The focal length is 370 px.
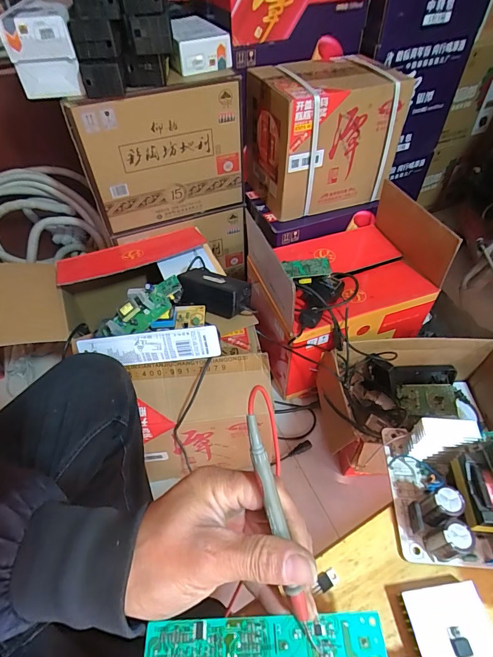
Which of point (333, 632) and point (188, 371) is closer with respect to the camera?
point (333, 632)

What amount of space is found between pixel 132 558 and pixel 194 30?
998 mm

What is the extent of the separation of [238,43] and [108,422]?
875 millimetres

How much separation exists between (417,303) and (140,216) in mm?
717

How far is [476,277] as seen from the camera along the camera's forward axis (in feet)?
3.597

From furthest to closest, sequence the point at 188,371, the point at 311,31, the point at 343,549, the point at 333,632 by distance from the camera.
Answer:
the point at 311,31 → the point at 188,371 → the point at 343,549 → the point at 333,632

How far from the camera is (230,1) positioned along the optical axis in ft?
2.688

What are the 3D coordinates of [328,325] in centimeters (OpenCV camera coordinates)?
(17.8, -0.6, 80.7)

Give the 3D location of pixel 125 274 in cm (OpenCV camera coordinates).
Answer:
(-29.6, -13.1, 90.9)

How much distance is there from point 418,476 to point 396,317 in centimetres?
60.7

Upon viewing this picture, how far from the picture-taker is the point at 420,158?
1212 millimetres

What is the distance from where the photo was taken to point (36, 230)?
1184 mm

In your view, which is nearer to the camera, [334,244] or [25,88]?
[25,88]

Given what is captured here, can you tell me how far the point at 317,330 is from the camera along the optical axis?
0.802 meters

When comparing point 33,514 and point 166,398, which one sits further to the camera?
point 166,398

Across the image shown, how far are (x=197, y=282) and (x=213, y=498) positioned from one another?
1.884ft

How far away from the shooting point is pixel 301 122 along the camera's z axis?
0.792 metres

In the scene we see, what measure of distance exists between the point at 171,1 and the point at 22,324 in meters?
0.856

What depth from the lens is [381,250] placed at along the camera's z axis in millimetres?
962

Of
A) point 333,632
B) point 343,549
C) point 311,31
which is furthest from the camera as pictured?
point 311,31

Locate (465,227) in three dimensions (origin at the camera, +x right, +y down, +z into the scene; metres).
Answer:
(0.755, -0.346, 1.275)

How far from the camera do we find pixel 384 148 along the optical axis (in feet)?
3.026

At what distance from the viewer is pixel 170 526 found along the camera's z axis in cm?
22.1
